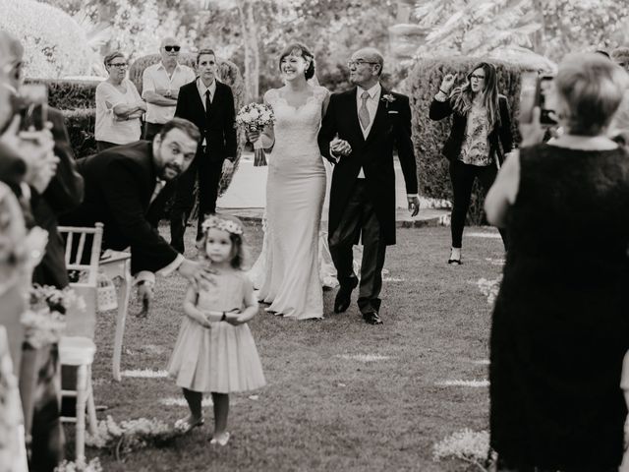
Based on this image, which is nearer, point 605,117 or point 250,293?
point 605,117

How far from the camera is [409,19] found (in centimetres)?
3572

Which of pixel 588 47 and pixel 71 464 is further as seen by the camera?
pixel 588 47

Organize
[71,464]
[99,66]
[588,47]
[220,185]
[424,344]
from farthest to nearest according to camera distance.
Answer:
[588,47], [99,66], [220,185], [424,344], [71,464]

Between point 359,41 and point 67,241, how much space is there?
31.9 m

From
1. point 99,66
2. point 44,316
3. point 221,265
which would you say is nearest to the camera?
point 44,316

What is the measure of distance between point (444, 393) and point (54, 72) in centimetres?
1710

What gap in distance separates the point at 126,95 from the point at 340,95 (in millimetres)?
4153

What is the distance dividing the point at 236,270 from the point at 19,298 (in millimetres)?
1999

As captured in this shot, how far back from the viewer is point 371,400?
5.78 m

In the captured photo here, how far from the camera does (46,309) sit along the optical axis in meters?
3.40

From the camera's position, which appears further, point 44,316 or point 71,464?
point 71,464

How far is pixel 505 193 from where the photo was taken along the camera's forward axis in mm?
3414

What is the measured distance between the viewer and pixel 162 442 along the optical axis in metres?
4.79

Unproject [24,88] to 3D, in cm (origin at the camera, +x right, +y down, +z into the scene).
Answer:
(-106, -53, 363)

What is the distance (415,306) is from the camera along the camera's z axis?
8516 millimetres

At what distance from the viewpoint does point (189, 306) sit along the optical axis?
479cm

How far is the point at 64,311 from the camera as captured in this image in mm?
4215

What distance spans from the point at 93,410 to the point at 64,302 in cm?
113

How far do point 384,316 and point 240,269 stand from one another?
3.32 metres

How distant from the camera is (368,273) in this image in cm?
777

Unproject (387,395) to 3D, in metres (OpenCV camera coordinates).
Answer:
(0.43, 0.94, 5.88)

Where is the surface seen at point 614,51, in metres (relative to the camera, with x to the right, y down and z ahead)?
(2.34, -1.44, 7.79)
